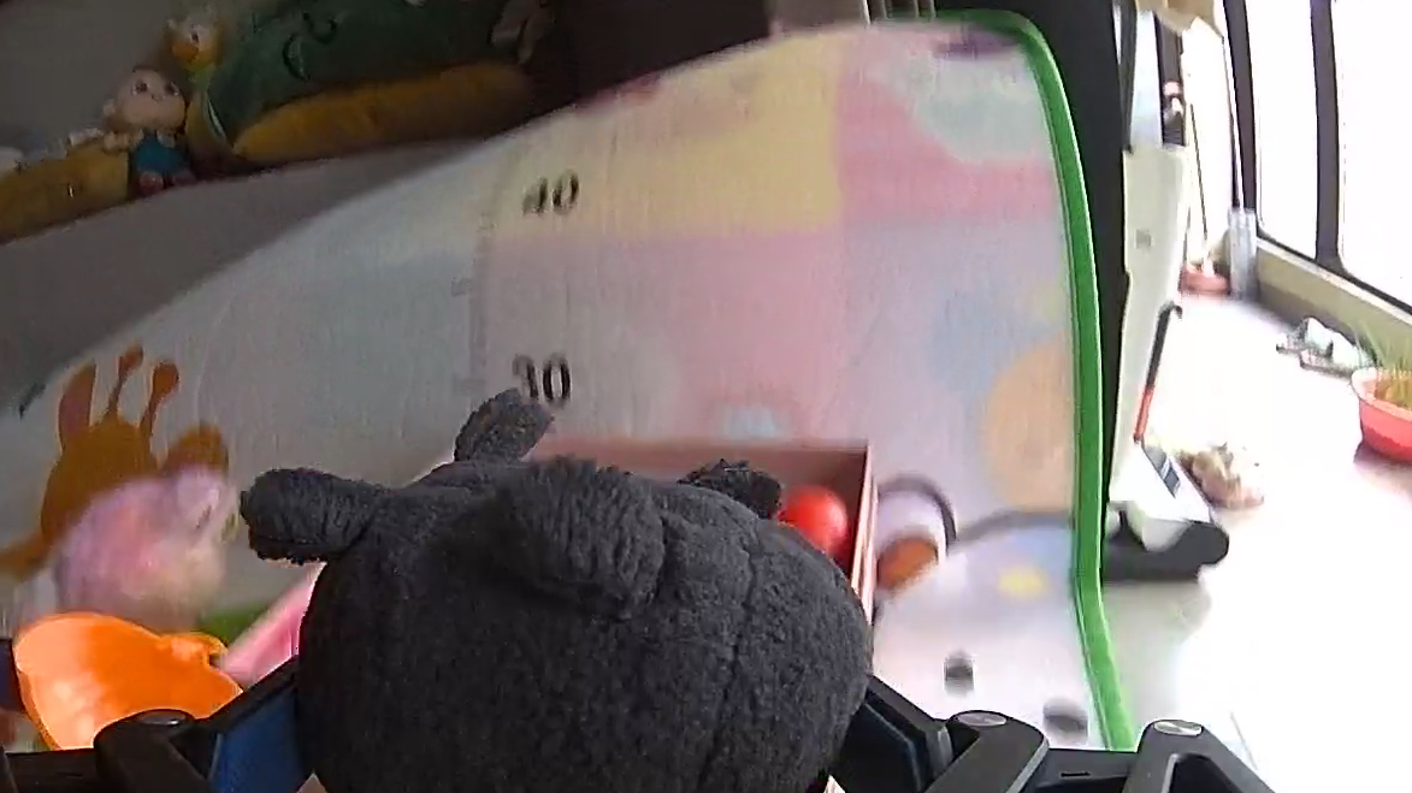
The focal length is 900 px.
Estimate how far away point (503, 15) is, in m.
0.974
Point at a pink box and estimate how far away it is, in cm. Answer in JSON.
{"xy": [858, 524], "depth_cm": 31.0}
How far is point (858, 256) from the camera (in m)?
0.381
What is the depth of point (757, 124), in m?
0.416
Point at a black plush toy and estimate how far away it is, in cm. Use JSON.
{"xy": [582, 668], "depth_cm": 9.0}
